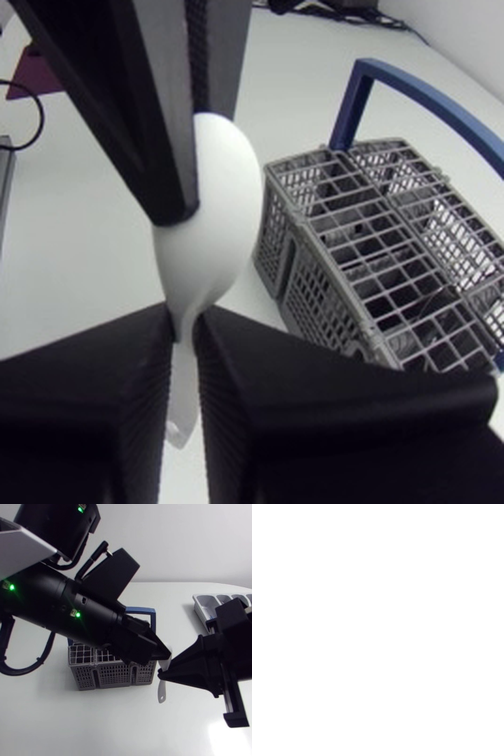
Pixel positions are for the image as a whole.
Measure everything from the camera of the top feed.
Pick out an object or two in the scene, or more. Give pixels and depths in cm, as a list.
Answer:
- spoon (203,217): 7.4 cm

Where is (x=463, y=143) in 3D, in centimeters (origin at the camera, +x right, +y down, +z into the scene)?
(33.9, -15.8, 60.3)

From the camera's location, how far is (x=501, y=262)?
28.6 centimetres

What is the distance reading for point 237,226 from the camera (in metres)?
0.075

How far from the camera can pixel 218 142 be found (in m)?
0.071

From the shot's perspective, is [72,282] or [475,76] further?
[475,76]

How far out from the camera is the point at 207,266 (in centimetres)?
7.7

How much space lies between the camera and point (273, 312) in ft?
1.256

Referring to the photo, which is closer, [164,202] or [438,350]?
[164,202]

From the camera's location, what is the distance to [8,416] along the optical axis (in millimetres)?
34

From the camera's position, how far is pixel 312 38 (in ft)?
2.709

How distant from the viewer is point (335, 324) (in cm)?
28.7

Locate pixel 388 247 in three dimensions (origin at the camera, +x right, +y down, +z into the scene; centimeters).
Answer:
(9.2, -0.1, 28.0)

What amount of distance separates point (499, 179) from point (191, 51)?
2.011 feet

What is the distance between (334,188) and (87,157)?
13.21 inches

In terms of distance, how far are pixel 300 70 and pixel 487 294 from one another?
0.572 metres

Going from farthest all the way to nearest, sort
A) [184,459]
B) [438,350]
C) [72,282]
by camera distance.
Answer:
[72,282]
[184,459]
[438,350]

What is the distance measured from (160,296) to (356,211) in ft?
0.622
